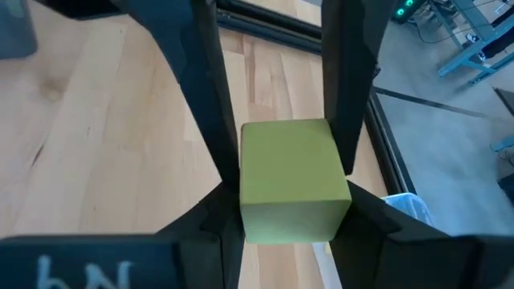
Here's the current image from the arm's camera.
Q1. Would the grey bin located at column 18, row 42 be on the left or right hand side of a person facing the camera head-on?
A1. right

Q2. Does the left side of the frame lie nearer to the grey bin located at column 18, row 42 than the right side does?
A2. yes

